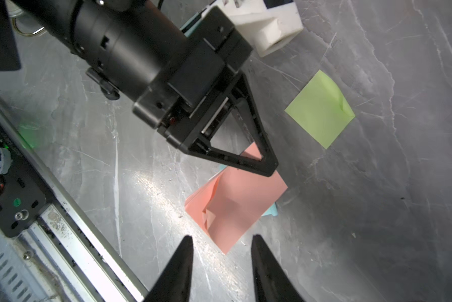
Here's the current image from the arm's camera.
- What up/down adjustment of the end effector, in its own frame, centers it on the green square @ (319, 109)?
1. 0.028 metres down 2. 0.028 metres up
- 2
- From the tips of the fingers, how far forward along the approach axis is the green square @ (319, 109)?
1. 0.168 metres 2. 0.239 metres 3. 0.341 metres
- 1
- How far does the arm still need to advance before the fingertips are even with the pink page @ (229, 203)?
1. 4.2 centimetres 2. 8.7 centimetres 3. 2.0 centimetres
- 1
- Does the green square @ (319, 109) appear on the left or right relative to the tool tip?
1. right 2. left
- 1
